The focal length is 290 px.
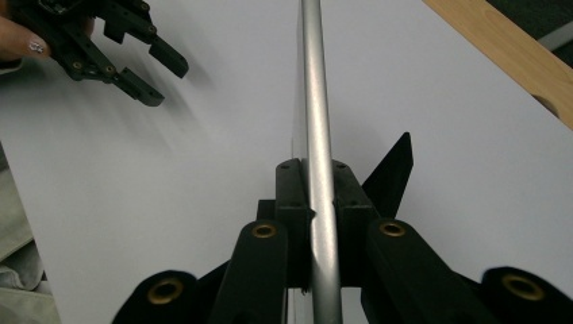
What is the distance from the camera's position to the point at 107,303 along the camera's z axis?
0.249 m

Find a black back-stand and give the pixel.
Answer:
(391, 173)

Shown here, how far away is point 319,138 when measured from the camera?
0.087 metres

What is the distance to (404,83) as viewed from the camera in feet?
1.073

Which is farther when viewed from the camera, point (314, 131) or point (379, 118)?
point (379, 118)

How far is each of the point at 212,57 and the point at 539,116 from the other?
0.366 metres

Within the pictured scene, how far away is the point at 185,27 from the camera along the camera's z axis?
35.5 centimetres

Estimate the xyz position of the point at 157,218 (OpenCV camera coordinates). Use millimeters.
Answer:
(-120, 52, 275)

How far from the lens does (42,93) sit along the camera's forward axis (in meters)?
0.323

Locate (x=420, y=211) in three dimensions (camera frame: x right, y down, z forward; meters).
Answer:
(0.128, 0.046, 0.276)

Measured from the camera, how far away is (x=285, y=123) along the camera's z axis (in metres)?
0.310

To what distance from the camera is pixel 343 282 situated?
0.081 metres

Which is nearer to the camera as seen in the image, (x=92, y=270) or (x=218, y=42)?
(x=92, y=270)

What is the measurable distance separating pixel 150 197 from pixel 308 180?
0.241 meters

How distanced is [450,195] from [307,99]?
249 millimetres

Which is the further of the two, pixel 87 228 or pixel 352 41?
pixel 352 41

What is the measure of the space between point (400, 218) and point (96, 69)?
0.297 metres

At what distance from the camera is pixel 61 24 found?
0.763ft
